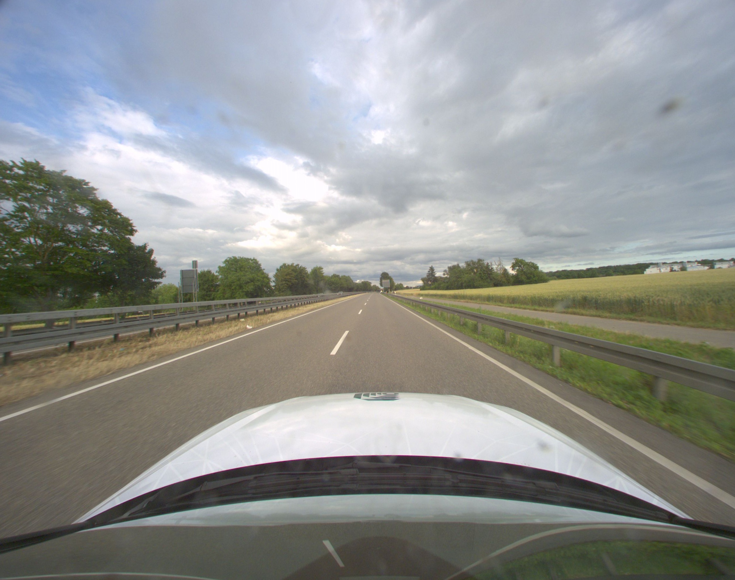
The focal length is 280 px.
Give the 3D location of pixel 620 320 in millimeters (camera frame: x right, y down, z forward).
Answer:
(10739, 1375, 11944)

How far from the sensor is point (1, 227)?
15.9 metres

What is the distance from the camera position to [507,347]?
6870 millimetres

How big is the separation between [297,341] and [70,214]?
22850 mm

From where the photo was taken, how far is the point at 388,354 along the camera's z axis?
6593 millimetres

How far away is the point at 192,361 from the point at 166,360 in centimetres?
72

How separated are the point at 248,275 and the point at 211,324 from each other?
151 ft

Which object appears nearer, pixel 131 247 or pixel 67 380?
pixel 67 380

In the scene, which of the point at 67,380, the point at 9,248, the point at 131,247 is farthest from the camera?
the point at 131,247

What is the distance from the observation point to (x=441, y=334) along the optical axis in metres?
9.40

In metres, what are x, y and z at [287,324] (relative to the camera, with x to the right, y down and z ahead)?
(-4.01, 1.68, 12.97)

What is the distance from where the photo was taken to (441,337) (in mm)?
8635

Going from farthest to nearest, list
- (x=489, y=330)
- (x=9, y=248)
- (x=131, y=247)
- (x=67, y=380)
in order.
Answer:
(x=131, y=247), (x=9, y=248), (x=489, y=330), (x=67, y=380)

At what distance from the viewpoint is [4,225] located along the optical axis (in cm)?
1860

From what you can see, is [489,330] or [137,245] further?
[137,245]

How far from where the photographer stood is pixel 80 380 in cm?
488

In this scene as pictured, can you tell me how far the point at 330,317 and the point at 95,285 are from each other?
20.2 m

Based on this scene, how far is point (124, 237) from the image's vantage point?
70.9 ft

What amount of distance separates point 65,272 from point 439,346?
989 inches

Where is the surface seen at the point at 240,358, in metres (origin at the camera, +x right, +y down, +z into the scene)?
(-3.07, 1.61, 6.38)

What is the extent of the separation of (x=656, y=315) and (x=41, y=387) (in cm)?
1849

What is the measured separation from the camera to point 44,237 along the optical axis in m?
17.6

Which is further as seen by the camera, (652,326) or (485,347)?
(652,326)
